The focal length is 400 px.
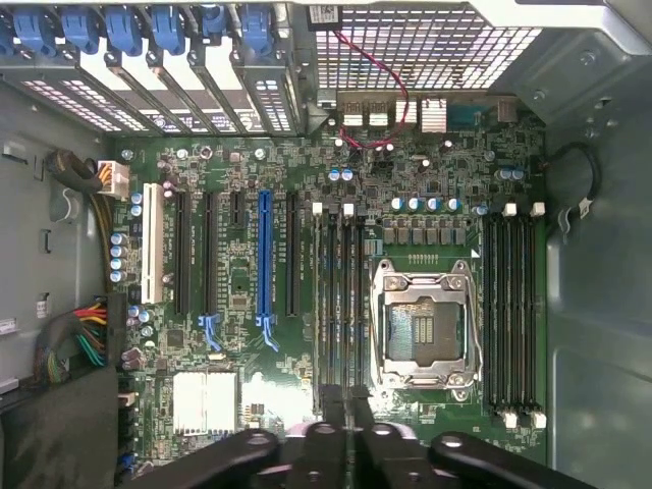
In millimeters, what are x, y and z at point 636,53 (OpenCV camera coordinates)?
(129, -82, 165)

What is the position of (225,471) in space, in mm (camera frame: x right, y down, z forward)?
(-20, 45, 80)

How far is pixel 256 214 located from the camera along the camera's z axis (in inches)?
11.82

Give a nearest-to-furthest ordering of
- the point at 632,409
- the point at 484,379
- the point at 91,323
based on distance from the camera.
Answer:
the point at 632,409, the point at 91,323, the point at 484,379

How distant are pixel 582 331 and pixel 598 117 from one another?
5.22 inches

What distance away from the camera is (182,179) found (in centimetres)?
30.1

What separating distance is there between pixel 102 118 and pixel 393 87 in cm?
19.5

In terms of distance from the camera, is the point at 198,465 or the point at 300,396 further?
the point at 300,396

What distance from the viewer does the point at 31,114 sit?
0.747 ft

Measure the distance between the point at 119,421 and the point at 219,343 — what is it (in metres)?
0.09

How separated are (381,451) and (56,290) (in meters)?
0.24

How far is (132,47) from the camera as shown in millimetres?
186

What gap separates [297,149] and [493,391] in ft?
0.76

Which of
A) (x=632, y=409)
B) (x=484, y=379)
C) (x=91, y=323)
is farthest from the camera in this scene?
(x=484, y=379)

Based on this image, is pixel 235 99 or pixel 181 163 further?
pixel 181 163

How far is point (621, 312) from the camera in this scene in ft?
0.72

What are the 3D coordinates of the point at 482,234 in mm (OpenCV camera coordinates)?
(117, -11, 298)

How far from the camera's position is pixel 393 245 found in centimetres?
29.8

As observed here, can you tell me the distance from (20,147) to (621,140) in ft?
1.10

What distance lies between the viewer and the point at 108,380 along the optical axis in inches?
10.36

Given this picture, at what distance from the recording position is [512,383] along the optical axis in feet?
0.96

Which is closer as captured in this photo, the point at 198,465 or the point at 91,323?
the point at 198,465

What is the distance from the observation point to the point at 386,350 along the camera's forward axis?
29.3 cm
